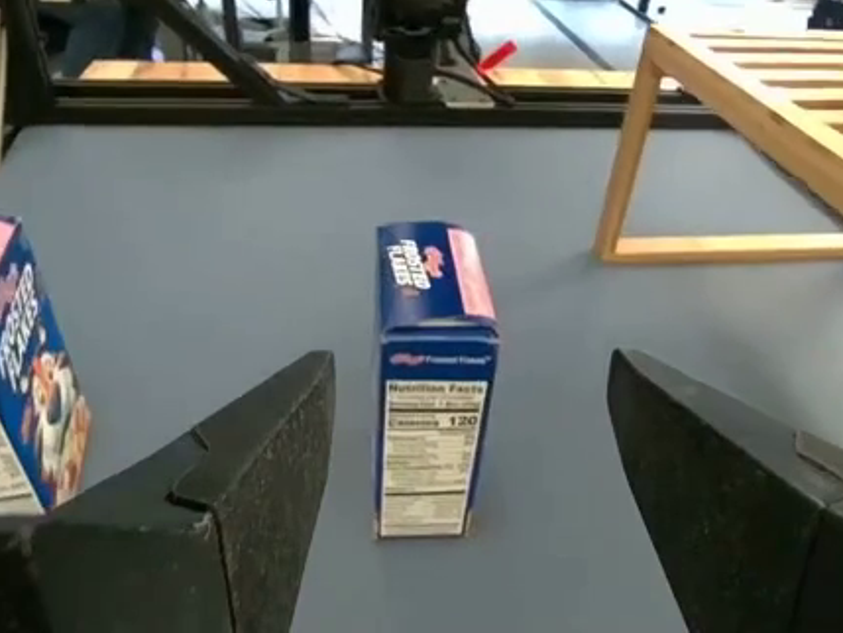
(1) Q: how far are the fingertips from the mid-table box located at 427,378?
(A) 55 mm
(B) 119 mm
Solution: (B) 119 mm
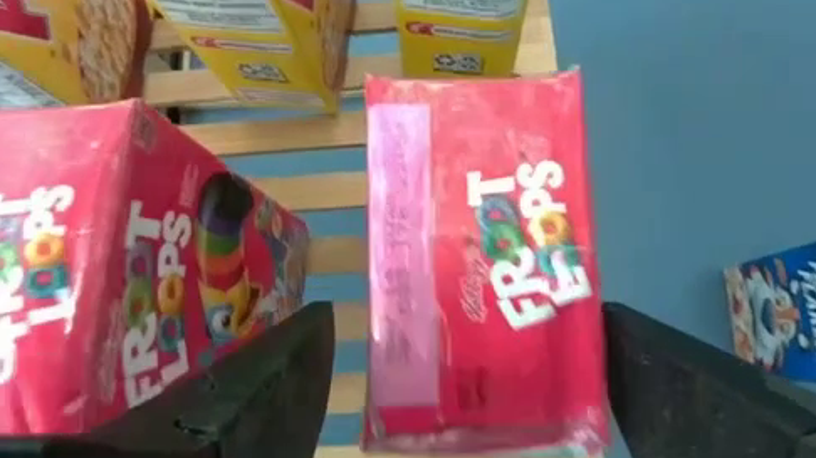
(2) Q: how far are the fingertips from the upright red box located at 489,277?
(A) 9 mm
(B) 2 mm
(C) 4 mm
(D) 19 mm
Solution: (D) 19 mm
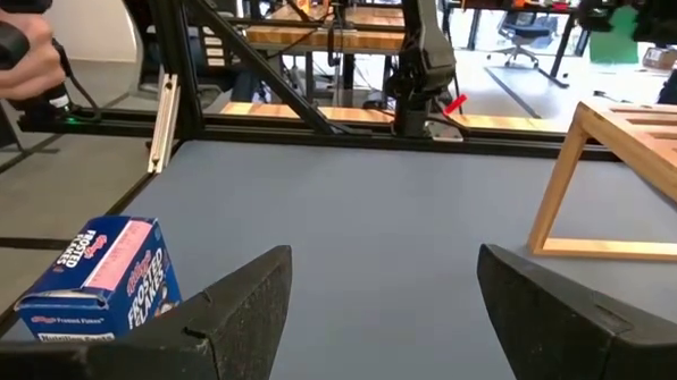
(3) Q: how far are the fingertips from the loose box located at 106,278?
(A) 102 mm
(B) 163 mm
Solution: (B) 163 mm
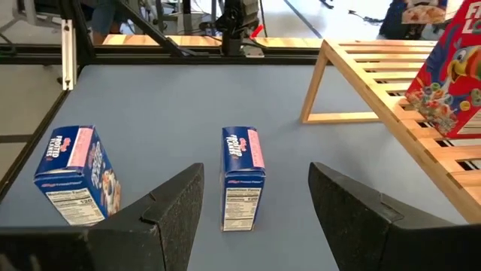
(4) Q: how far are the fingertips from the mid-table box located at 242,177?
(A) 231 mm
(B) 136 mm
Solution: (B) 136 mm
